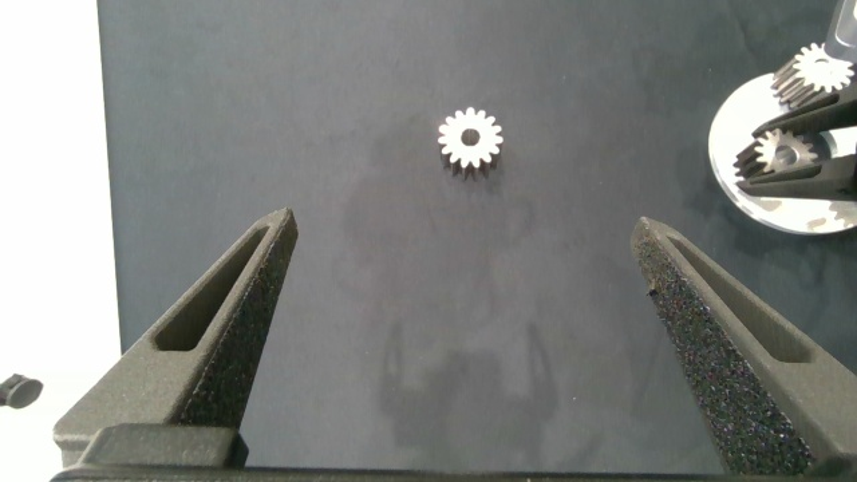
**What width must the gripper clear to close on the smaller gear at (472, 141)?**
4.7 cm.

**Depth of the smaller gear at (472, 141) from the viewer?**
36.1 cm.

